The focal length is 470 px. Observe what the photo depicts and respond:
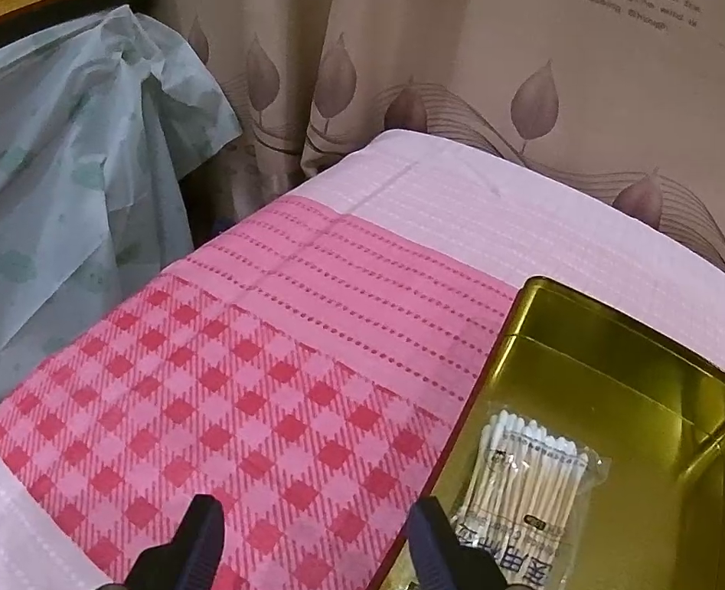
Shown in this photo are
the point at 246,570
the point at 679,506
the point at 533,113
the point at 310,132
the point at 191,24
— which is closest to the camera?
the point at 246,570

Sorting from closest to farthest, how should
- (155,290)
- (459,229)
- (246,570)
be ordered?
(246,570) → (155,290) → (459,229)

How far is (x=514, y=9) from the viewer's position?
40.3 cm

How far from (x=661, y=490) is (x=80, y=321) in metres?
0.698

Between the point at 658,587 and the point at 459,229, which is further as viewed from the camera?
the point at 459,229

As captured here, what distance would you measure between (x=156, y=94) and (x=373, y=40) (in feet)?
1.252

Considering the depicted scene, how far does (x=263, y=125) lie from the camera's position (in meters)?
0.541

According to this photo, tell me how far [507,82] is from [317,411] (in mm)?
415

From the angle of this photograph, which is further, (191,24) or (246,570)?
(191,24)

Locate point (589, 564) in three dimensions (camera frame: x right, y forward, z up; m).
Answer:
(0.112, 0.176, -0.120)

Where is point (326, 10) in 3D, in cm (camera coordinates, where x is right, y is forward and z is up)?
(-3.1, 46.2, 32.6)

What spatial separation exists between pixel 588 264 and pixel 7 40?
0.717m

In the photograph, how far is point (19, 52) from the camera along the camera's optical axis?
0.433 m

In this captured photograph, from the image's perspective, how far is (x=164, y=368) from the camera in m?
0.239

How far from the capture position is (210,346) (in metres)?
0.254

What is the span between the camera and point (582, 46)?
1.274 ft

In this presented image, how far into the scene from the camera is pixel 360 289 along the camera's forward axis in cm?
30.5

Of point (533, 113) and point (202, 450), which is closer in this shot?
point (202, 450)

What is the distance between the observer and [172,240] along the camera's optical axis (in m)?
0.769

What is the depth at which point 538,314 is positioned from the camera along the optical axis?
0.263 m

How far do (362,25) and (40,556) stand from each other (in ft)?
1.649

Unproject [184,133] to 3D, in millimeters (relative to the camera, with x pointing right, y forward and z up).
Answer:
(-295, 734, 288)

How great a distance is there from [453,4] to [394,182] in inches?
8.94
